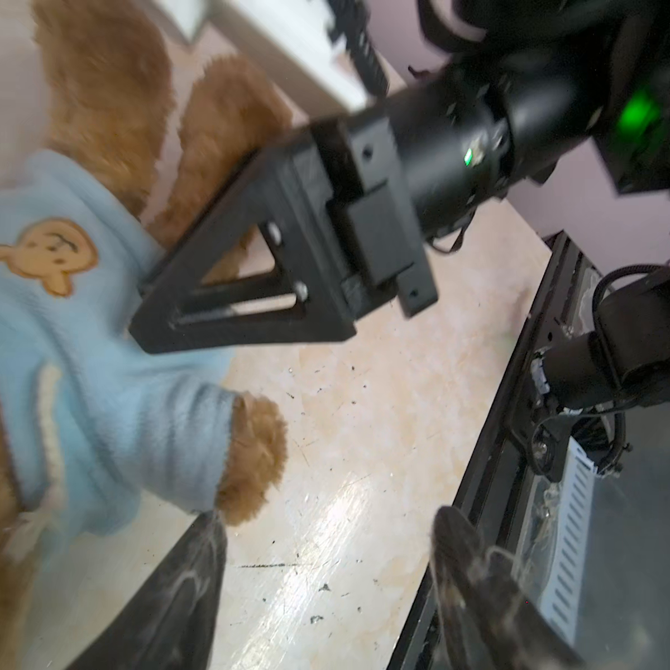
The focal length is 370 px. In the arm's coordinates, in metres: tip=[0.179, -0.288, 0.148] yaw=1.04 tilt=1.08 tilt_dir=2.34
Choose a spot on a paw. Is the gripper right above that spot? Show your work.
Paw: at (255, 453)
Spot straight below the gripper: (204, 552)
Error right in the image ≈ -0.011 m, after correcting for the viewing angle (in raw pixels, the point is right of the landing spot)
Error up in the image ≈ 0.024 m
Image right, in the arm's axes = (cos(yaw), sin(yaw)) = (cos(1.04), sin(1.04)) = (0.506, 0.862)
Image up, in the arm's axes = (-sin(yaw), cos(yaw)) = (-0.862, 0.506)
Move = error right × image right + error up × image up = -0.011 × (0.506, 0.862) + 0.024 × (-0.862, 0.506) = (-0.026, 0.003) m
Target = tip + move = (0.179, -0.288) + (-0.026, 0.003) = (0.153, -0.285) m
Distance to move = √((-0.026)² + 0.003²) = 0.026 m
Lined up (within 0.02 m)? 0.026 ≥ 0.02, so no
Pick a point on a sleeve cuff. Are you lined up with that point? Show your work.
Sleeve cuff: at (185, 423)
Spot straight below the gripper: (204, 552)
Error right in the image ≈ -0.033 m
Error up in the image ≈ 0.033 m
Image right, in the arm's axes = (cos(yaw), sin(yaw)) = (cos(1.04), sin(1.04)) = (0.506, 0.862)
Image up, in the arm's axes = (-sin(yaw), cos(yaw)) = (-0.862, 0.506)
Move = error right × image right + error up × image up = -0.033 × (0.506, 0.862) + 0.033 × (-0.862, 0.506) = (-0.045, -0.012) m
Target = tip + move = (0.179, -0.288) + (-0.045, -0.012) = (0.134, -0.300) m
Distance to move = √((-0.045)² + (-0.012)²) = 0.047 m
Lined up (within 0.02 m)? 0.047 ≥ 0.02, so no
